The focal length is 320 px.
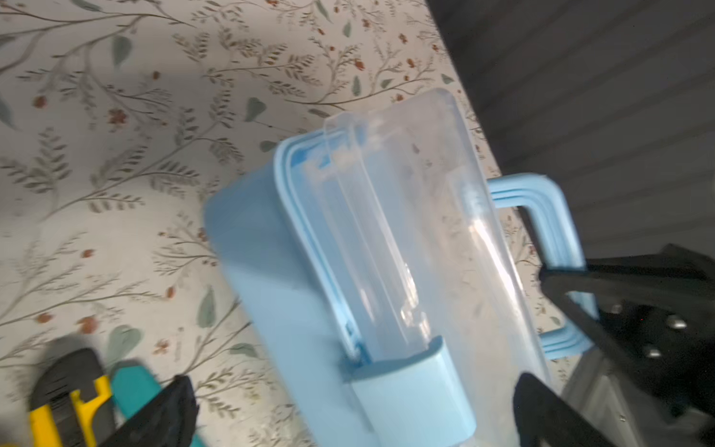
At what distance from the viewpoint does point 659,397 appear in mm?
188

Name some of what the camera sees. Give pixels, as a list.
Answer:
- latch [410, 393]
- clear lid [415, 219]

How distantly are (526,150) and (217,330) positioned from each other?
574 mm

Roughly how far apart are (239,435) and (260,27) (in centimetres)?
37.9

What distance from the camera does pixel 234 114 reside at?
319mm

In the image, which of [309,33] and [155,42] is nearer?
[155,42]

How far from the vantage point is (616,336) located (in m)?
0.204

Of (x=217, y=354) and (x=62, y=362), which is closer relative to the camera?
(x=62, y=362)

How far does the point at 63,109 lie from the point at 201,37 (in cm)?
13.8

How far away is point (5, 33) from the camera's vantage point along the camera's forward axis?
233 millimetres

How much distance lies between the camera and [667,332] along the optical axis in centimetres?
18.2

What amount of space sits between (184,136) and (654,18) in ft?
1.948

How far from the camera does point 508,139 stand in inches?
24.11

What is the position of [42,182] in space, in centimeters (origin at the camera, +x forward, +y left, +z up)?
(22.8, 22.6, 2.8)

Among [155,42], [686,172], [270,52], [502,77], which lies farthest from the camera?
[502,77]

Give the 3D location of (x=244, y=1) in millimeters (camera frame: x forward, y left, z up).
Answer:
(353, 128, 235)

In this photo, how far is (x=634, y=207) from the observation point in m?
0.505

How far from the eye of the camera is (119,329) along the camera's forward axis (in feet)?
0.778
